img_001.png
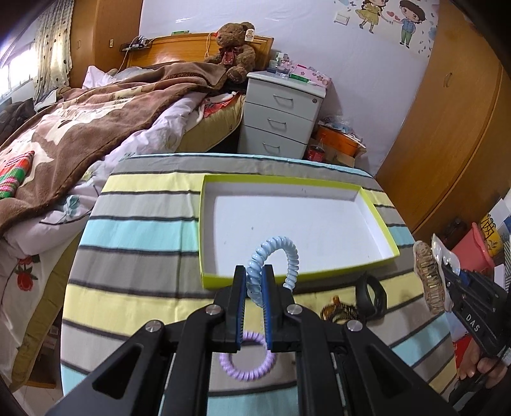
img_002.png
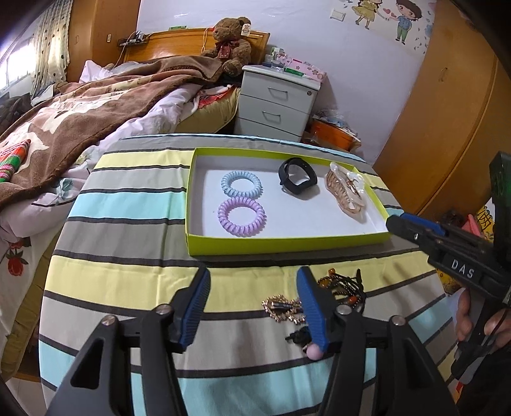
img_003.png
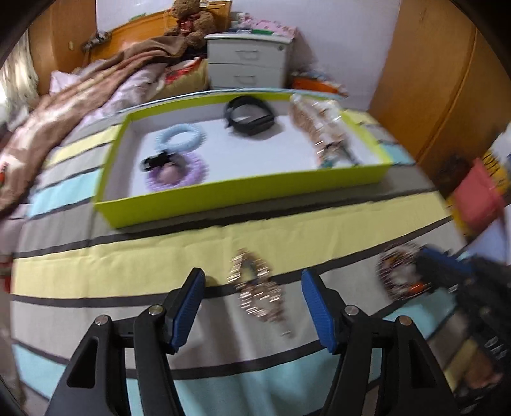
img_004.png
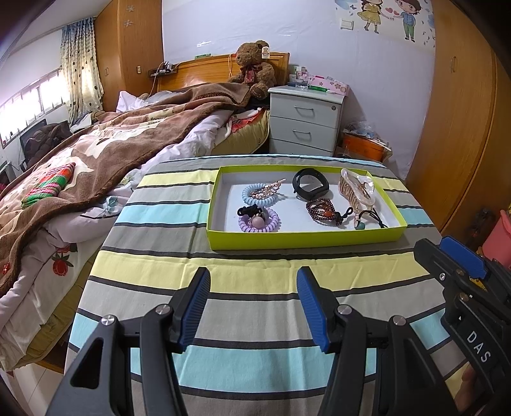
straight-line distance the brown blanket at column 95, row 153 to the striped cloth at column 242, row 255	862mm
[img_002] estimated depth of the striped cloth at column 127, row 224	191mm
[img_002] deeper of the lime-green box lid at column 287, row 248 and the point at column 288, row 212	the point at column 288, row 212
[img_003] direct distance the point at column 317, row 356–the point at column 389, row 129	1120mm
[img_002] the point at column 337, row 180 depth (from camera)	273mm
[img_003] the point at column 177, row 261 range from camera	128mm
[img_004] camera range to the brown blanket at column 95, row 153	629mm
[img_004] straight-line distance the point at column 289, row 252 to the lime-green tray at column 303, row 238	26mm
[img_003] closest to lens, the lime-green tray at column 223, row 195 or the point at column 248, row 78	the lime-green tray at column 223, row 195
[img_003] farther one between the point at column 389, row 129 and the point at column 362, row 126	the point at column 389, row 129
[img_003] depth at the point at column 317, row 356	99mm
